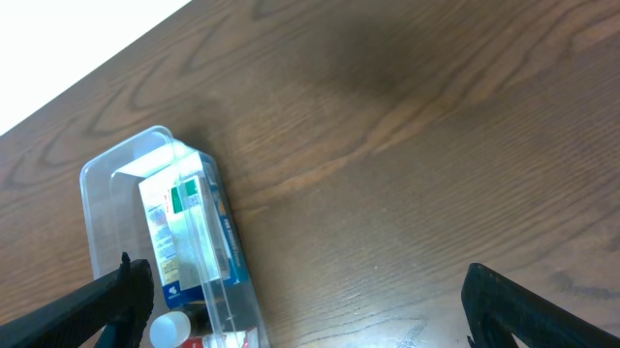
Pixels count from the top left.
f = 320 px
### What is the depth value of the spot at pixel (107,97)? Reply in plain English.
Estimated at 50.3 cm.

### Checking: how far is the spot at pixel (33,327) from my camera right now? Reply in plain English.
Looks like 6.2 cm.

### Depth estimate for the spot at pixel (42,316), please. Reply in plain English.
Approximately 6.6 cm.

### Please tell me the depth of the spot at pixel (41,210) as seen from the camera. Reply in plain English.
It's about 51.3 cm away.

### Next, the distance between the spot at pixel (33,327) and the spot at pixel (42,316). Reply in plain English.
Estimated: 0.4 cm.

### How much extra depth does the spot at pixel (342,44) have over the spot at pixel (592,319)? Reply in plain English.
Roughly 11.4 cm.

